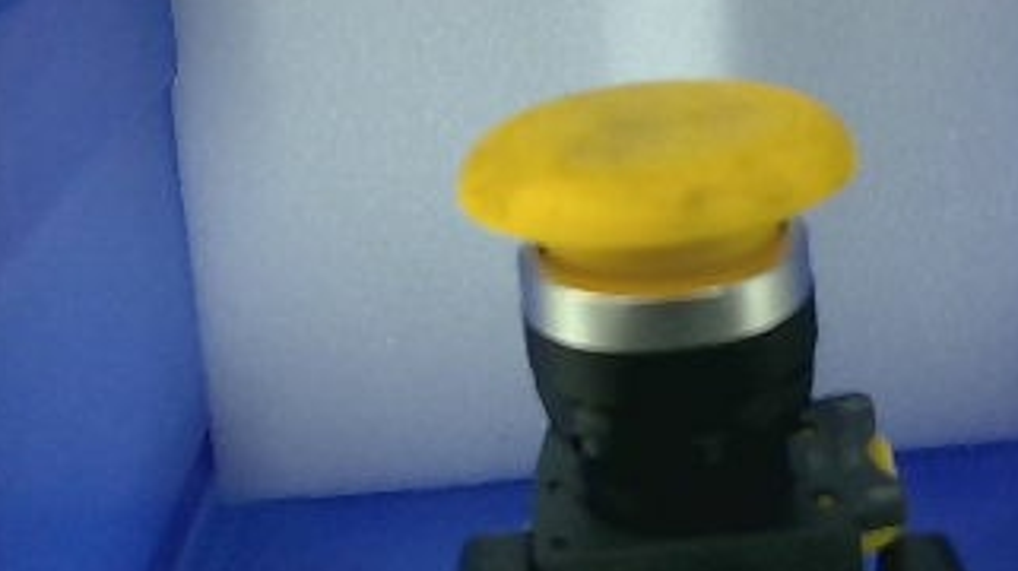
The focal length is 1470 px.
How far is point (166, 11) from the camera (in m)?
0.28
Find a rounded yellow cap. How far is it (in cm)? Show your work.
Pixel: (642, 185)
Endpoints: (469, 213), (855, 158)
Size in pixels = sqrt((855 - 469)**2 + (213 - 158)**2) = 390 px
True size ~ 4.0 cm
Distance from the camera = focal length * true size / size in pixels = 1470 * 4.0 / 390 = 15.1 cm
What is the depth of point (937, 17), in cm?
28.6
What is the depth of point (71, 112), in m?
0.23
